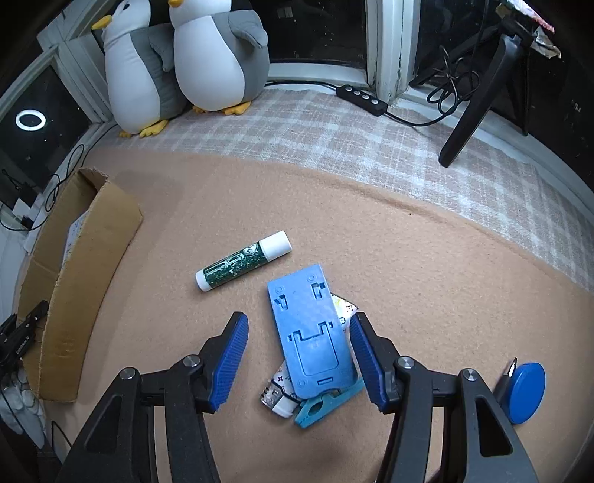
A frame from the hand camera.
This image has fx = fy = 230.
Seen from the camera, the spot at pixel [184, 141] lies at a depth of 25.0 cm.
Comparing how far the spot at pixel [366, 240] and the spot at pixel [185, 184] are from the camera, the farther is the spot at pixel [185, 184].
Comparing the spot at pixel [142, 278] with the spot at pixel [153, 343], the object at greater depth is the spot at pixel [142, 278].
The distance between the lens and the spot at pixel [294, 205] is 17.9 cm.
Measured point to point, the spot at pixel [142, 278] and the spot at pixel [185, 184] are 10.5 cm apart.
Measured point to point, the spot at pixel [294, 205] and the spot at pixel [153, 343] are 16.4 cm apart.
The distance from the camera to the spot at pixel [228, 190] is 19.7 cm.
